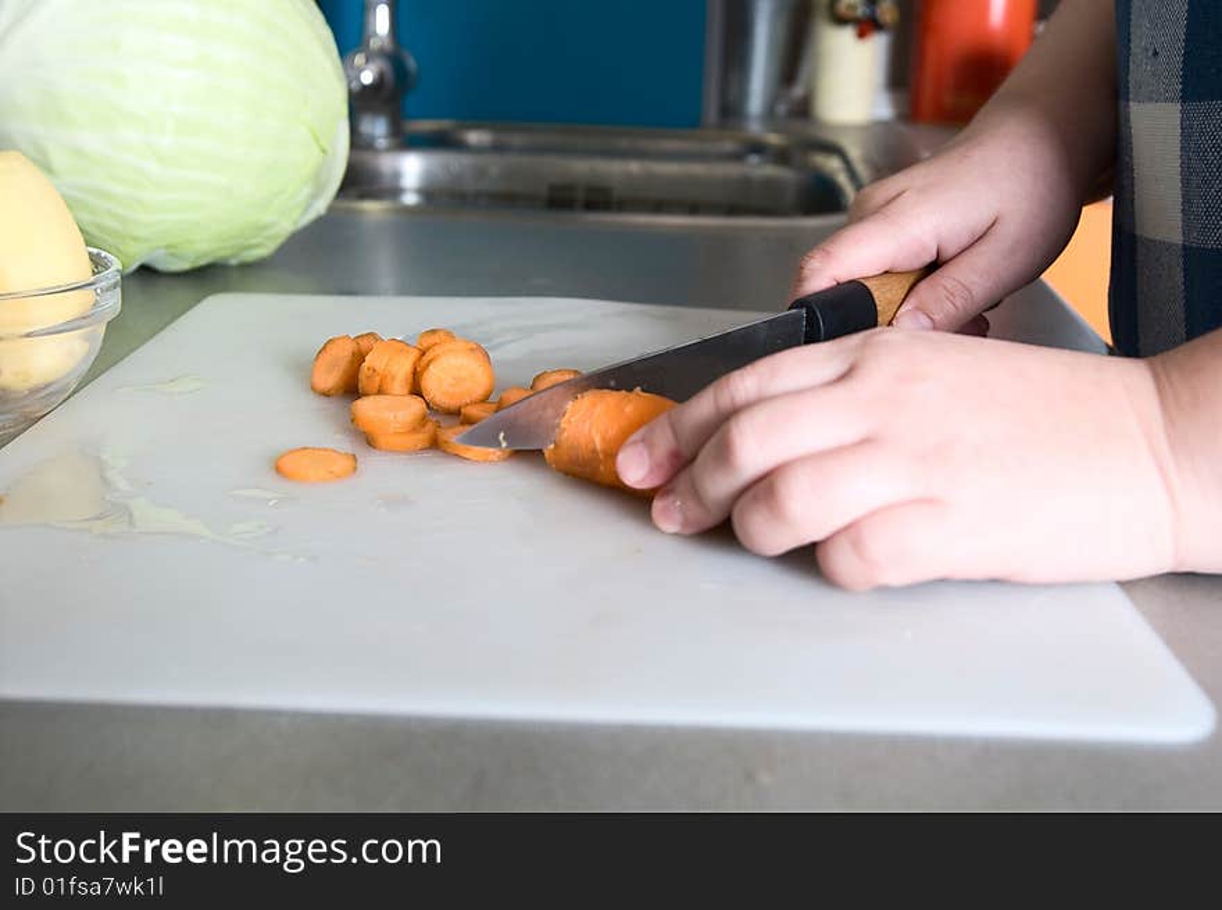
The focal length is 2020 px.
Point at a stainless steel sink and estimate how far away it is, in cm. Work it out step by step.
Pixel: (603, 171)
Endpoints: (349, 167), (853, 179)
Apparent size = √((853 - 349)² + (179 - 167)²) = 504 px
Actual size ≈ 35.0 cm
Depth = focal length × actual size / apparent size = 2020 × 35.0 / 504 = 140.3 cm
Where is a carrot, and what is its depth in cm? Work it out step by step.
Pixel: (600, 432)
Endpoints: (556, 468), (649, 393)
Apparent size = √((649 - 556)² + (468 - 393)²) = 119 px
Actual size ≈ 3.8 cm
Depth = focal length × actual size / apparent size = 2020 × 3.8 / 119 = 64.5 cm
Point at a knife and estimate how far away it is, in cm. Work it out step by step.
Pixel: (703, 356)
Endpoints: (457, 439), (928, 273)
Apparent size = √((928 - 457)² + (439 - 273)²) = 499 px
Actual size ≈ 17.1 cm
Depth = focal length × actual size / apparent size = 2020 × 17.1 / 499 = 69.2 cm
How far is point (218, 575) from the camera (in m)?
0.597
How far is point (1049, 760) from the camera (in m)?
0.527
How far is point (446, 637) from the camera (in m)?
0.568
